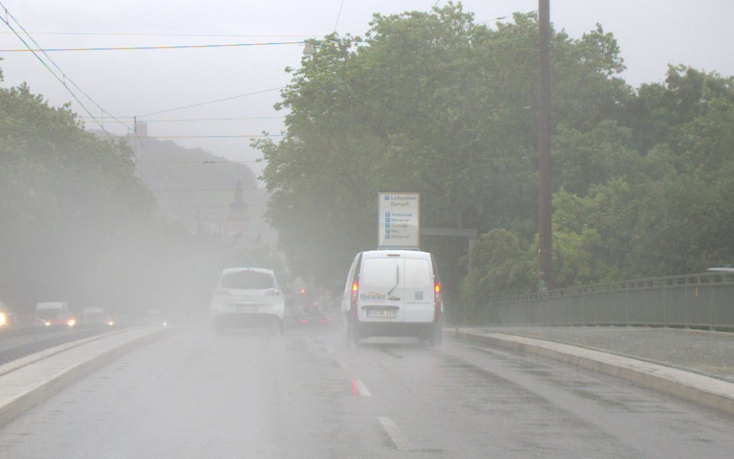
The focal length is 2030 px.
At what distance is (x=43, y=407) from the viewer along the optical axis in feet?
60.7

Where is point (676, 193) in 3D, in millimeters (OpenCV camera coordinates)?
(12126, -1420, 79923)

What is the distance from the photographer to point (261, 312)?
4798 cm

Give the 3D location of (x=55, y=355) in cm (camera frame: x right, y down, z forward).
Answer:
(-409, 165, 2649)

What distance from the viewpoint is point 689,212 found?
7669 centimetres

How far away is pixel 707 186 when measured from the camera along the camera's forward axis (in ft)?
253

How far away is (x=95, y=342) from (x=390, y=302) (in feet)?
28.1

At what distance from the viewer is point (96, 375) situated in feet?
77.3

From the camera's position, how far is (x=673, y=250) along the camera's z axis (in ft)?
249

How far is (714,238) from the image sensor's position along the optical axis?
7490 cm

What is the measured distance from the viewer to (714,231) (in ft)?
246

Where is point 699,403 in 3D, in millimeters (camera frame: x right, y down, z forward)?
(3472, 1812, 21322)

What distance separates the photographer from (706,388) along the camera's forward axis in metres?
21.2
